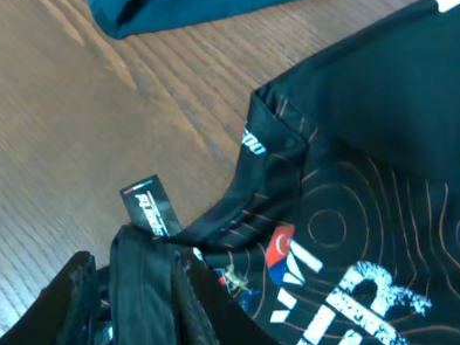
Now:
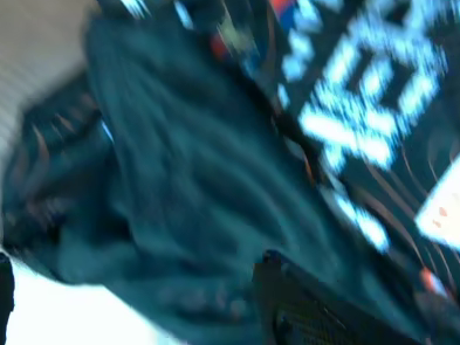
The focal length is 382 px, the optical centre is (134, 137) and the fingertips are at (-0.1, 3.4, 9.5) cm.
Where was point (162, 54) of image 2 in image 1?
[170, 284]
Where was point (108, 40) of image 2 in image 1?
[133, 260]
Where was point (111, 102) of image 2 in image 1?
[122, 310]
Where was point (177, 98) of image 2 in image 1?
[177, 324]
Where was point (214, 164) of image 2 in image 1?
out of view
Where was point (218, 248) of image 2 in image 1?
out of view
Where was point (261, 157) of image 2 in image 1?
out of view
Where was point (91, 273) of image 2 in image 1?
out of view
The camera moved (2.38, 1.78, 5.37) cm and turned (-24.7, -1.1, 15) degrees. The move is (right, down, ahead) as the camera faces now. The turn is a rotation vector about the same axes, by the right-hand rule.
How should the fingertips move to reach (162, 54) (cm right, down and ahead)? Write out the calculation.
Match in image 1: (170, 284)
Lens distortion: small
With the camera's turn undone = (170, 284) rotated by (24.7, 1.1, -15) degrees = (189, 100)
Disparity in y = 100 - 54 = 46 px
Pixels from centre = 100 - 137 = -37 px
Depth = (focal length * move down - pixels from centre * move ahead) / disparity = (382 * 1.78 - (-37) * 5.37) / 46 = (679.96 - (-198.69)) / 46 = 878.65 / 46 = 19.1 cm
Right of the camera = (x - centre x) * depth / focal length = (162 - 134) * 19.1 / 382 = 1.4 cm
Down from the camera = (y - centre y) * depth / focal length = (54 - 137) * 19.1 / 382 = -4.2 cm
Offset = (right, down, depth) - fingertips = (1.4, -4.2, 19.1) - (-0.1, 3.4, 9.5) = (1.5, -7.6, 9.6) cm
Would the fingertips close on that exact spot? no
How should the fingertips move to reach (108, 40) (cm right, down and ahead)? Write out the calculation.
Match in image 1: (133, 260)
Lens distortion: small
With the camera's turn undone = (133, 260) rotated by (24.7, 1.1, -15) degrees = (150, 88)
Disparity in y = 88 - 40 = 48 px
Pixels from centre = 88 - 137 = -49 px
Depth = (focal length * move down - pixels from centre * move ahead) / disparity = (382 * 1.78 - (-49) * 5.37) / 48 = (679.96 - (-263.13)) / 48 = 943.09 / 48 = 19.6 cm
Right of the camera = (x - centre x) * depth / focal length = (108 - 134) * 19.6 / 382 = -1.3 cm
Down from the camera = (y - centre y) * depth / focal length = (40 - 137) * 19.6 / 382 = -5.0 cm
Offset = (right, down, depth) - fingertips = (-1.3, -5.0, 19.6) - (-0.1, 3.4, 9.5) = (-1.2, -8.4, 10.1) cm
Would the fingertips close on that exact spot? no
